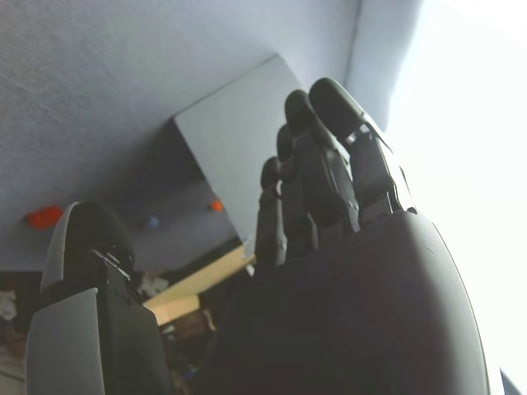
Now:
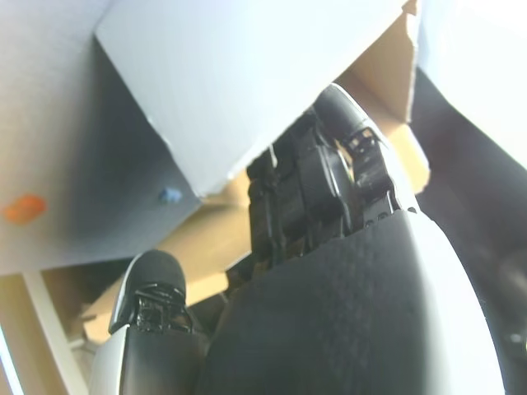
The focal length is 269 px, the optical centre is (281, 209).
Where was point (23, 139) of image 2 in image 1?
[84, 168]
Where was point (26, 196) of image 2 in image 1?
[53, 207]
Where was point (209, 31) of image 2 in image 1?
[261, 152]
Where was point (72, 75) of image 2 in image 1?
[144, 137]
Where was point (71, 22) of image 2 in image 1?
[164, 112]
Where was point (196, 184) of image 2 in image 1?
[241, 232]
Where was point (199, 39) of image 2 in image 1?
[254, 154]
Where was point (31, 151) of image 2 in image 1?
[83, 177]
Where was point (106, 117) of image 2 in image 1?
[146, 163]
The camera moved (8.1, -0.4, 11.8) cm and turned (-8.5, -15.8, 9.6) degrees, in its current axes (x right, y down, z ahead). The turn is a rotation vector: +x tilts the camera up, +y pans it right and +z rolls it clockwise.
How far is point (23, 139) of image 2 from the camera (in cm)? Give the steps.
Same point in image 1: (84, 168)
Lens distortion: too large to triangulate
Depth ≈ 22.8 cm
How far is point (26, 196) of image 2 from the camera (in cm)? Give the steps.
Same point in image 1: (53, 207)
Lens distortion: small
With the camera's turn undone = (53, 207) rotated by (8.5, 15.8, -9.6) degrees = (157, 197)
Shift in x = 157 - 26 = 131 px
Pixels from centre = 157 - 281 = -124 px
Depth = (focal length * move right - pixels from centre * move ahead) / shift = (269 * 8.1 - (-124) * 11.8) / 131 = (2178.9 - (-1463.2)) / 131 = 3642.1 / 131 = 27.8 cm
